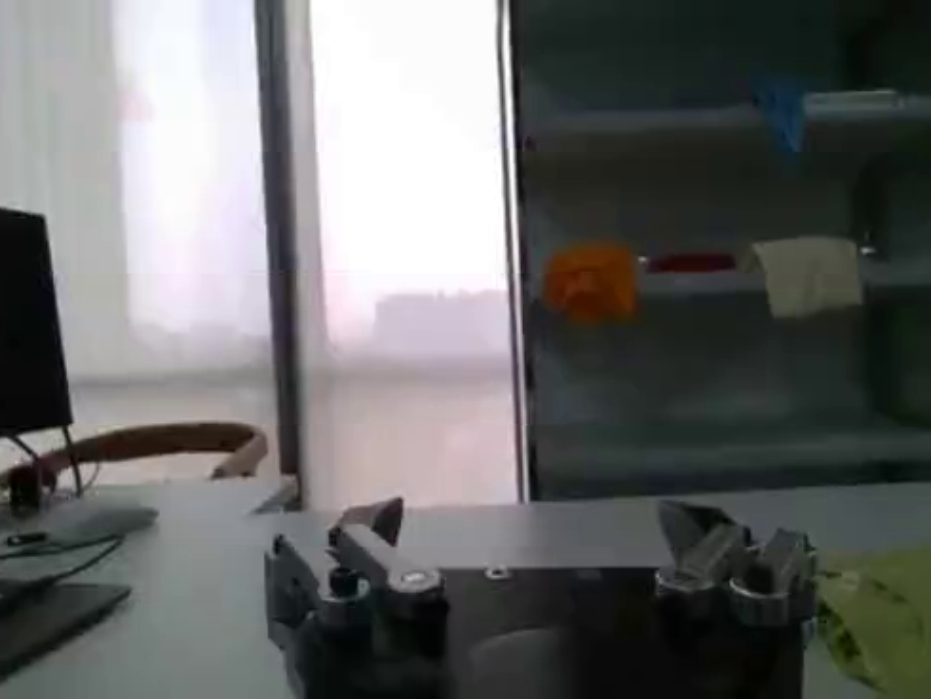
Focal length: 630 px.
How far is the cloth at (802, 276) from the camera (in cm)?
129.5
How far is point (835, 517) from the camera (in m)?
0.620
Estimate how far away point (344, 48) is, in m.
1.841
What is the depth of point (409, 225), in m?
1.843
